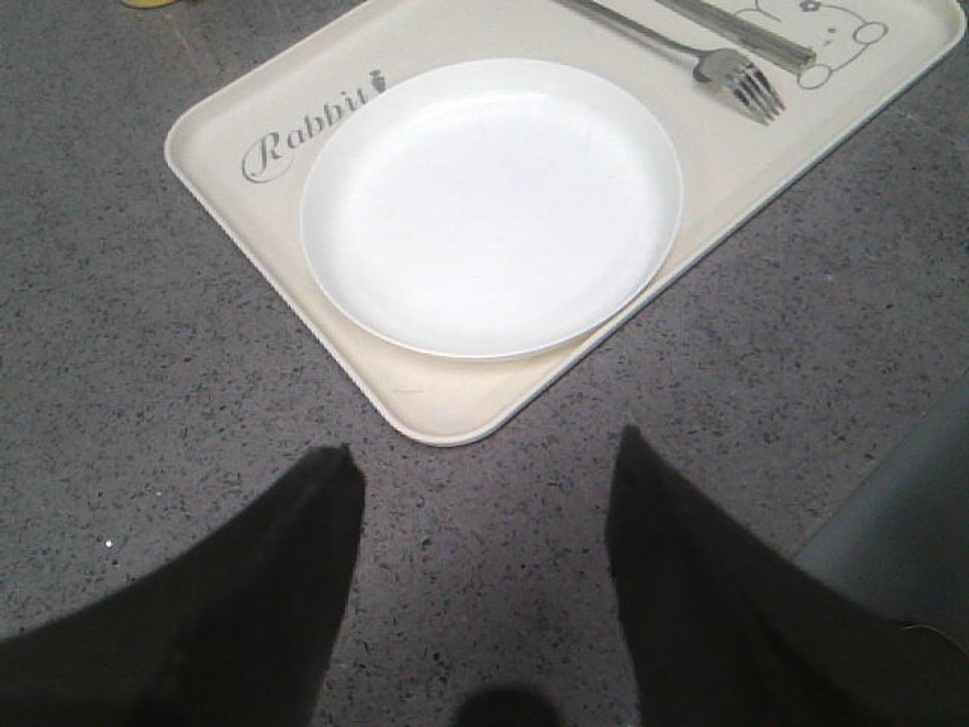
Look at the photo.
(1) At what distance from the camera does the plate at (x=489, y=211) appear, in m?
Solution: approx. 0.37m
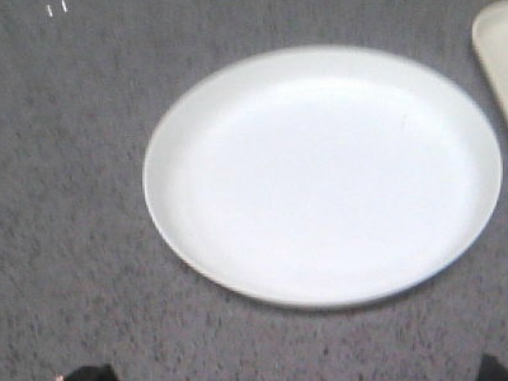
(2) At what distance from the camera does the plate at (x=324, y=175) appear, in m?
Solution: approx. 0.34m
